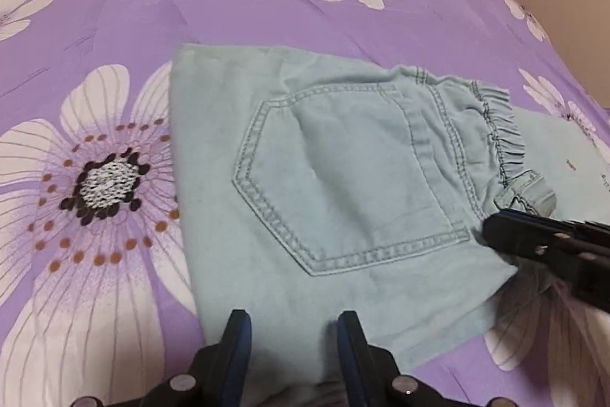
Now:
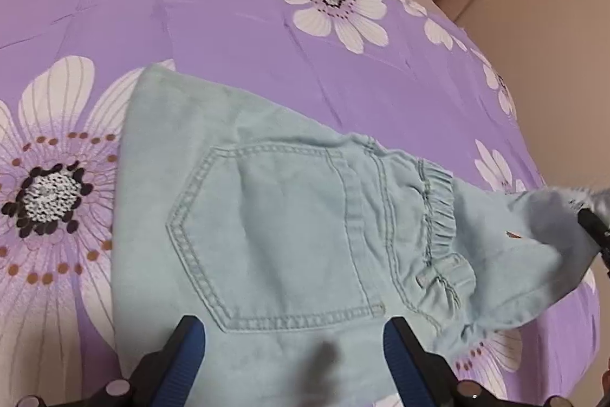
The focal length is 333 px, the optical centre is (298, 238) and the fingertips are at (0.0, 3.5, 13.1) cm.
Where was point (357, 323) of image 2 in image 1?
[448, 248]
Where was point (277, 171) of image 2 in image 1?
[334, 109]
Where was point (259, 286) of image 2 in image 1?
[341, 223]
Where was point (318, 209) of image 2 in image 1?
[384, 138]
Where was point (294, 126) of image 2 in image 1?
[340, 68]
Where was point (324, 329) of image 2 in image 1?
[416, 257]
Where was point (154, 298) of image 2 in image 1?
[233, 255]
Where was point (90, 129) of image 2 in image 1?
[137, 119]
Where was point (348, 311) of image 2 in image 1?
[436, 237]
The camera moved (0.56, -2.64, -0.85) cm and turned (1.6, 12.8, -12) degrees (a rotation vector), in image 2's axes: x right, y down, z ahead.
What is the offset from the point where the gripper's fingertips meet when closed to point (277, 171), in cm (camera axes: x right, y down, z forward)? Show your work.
In image 1: (334, 109)
Lens distortion: too large to triangulate
Depth by eye ≈ 17.8 cm
Right of the camera = (x − centre x) × depth ÷ focal length = (277 − 298) × 17.8 ÷ 333 = -1.1 cm
Down from the camera = (y − centre y) × depth ÷ focal length = (171 − 238) × 17.8 ÷ 333 = -3.6 cm
From the fingertips = (right, down, depth) − fingertips = (-1.1, -3.6, 17.8) − (0.0, 3.5, 13.1) = (-1.1, -7.1, 4.7) cm
Between the fingers? no
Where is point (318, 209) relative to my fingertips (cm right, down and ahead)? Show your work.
In image 1: (384, 138)
Lens distortion: too large to triangulate
Depth by eye ≈ 18.1 cm
Right of the camera = (x − centre x) × depth ÷ focal length = (318 − 298) × 18.1 ÷ 333 = 1.1 cm
Down from the camera = (y − centre y) × depth ÷ focal length = (209 − 238) × 18.1 ÷ 333 = -1.6 cm
From the fingertips = (right, down, depth) − fingertips = (1.1, -1.6, 18.1) − (0.0, 3.5, 13.1) = (1.1, -5.1, 5.0) cm
Between the fingers? no
